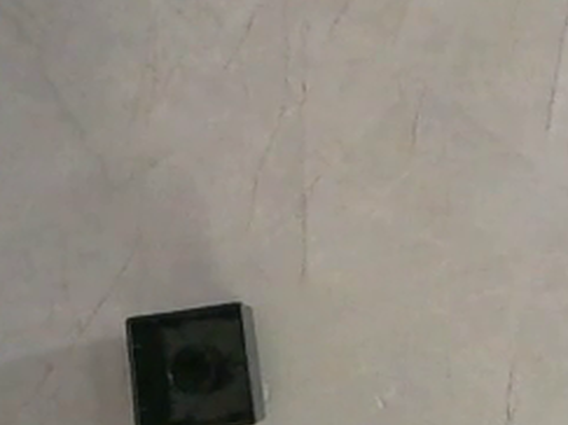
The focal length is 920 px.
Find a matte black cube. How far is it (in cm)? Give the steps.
Position in the image: (192, 358)
Edge pixels: (131, 380), (256, 362)
Size in the image = sqrt((256 - 131)**2 + (380 - 362)**2) = 126 px
Actual size ~ 3.3 cm
Depth = focal length * actual size / size in the image = 920 * 3.3 / 126 = 24.1 cm
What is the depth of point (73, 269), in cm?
27.1
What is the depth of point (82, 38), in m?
0.29
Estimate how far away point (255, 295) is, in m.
0.27
